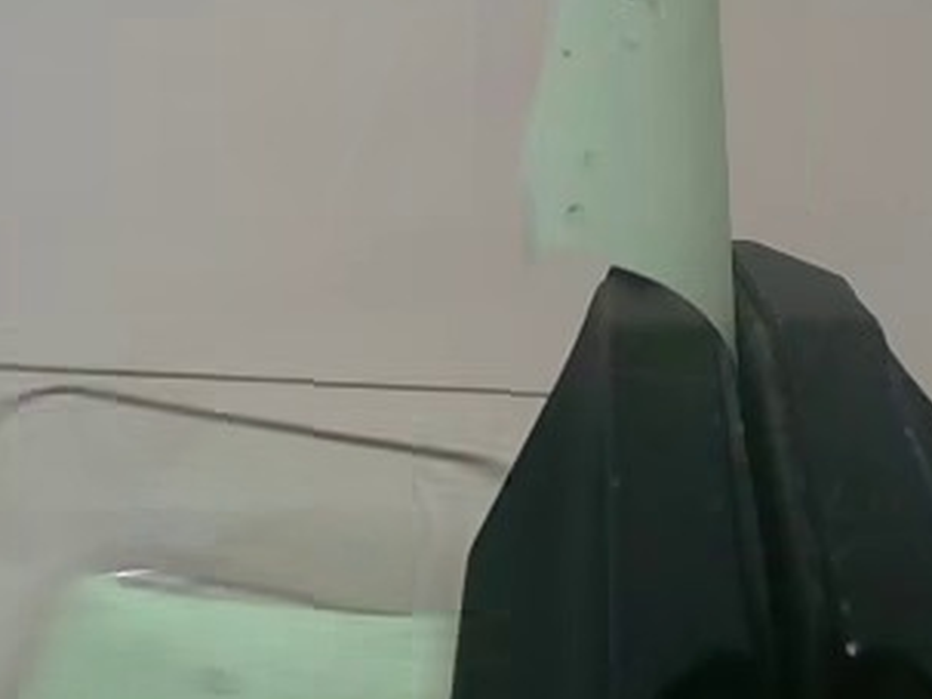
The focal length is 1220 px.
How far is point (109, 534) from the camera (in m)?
0.245
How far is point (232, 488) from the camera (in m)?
0.258
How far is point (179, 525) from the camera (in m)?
0.248
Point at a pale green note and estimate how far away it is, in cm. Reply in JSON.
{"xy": [625, 137], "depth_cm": 10.2}
